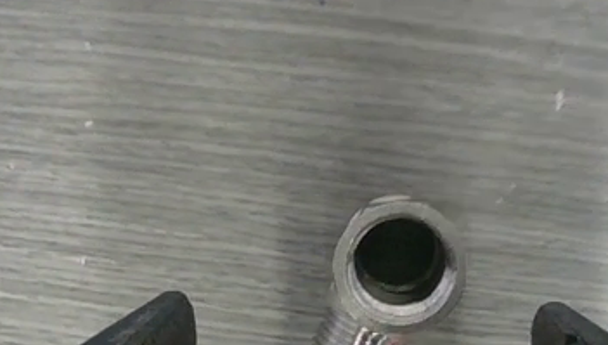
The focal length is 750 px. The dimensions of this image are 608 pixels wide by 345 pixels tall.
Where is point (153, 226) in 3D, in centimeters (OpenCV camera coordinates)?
(-3.8, 1.4, 19.3)

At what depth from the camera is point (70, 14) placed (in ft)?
0.645

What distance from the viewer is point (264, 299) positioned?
0.189 meters

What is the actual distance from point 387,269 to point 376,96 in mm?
43

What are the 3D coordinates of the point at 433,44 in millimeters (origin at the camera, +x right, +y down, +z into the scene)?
(32, -31, 185)

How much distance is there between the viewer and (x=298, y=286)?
0.189 meters

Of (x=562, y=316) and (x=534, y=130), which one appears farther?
(x=534, y=130)

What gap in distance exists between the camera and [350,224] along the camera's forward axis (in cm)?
18.3

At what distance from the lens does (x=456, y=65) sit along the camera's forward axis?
0.603 feet

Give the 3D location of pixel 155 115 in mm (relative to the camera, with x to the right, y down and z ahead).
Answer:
(-37, -14, 194)

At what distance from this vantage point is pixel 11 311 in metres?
0.198

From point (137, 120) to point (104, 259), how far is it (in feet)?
0.119

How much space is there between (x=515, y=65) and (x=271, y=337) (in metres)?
0.091

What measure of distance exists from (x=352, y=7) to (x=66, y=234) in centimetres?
9.2

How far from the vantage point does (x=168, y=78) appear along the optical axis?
7.61 inches

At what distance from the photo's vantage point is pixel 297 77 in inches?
7.44

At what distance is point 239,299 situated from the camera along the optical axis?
19.0cm

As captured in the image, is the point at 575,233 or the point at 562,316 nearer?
the point at 562,316

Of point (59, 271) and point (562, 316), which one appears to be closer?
point (562, 316)

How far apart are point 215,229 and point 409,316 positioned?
5.4cm

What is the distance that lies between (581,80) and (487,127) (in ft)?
0.083
